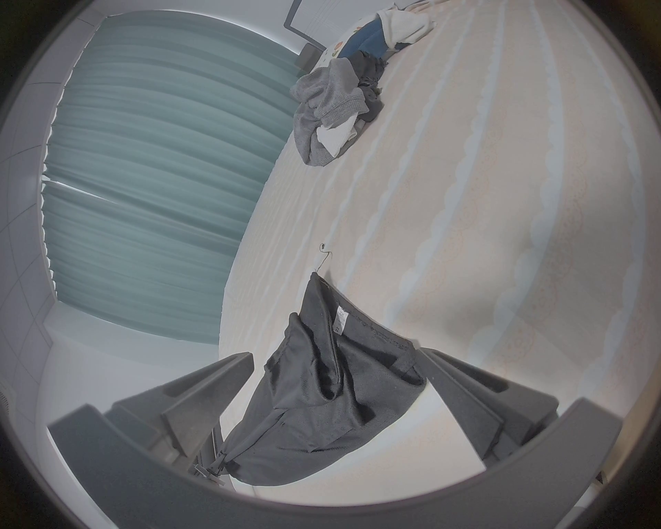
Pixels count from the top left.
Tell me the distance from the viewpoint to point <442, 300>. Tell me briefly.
About 11.9 cm from the camera.
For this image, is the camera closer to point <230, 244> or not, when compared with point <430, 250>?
no
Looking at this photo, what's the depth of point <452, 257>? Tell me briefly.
It's 12.1 cm away.
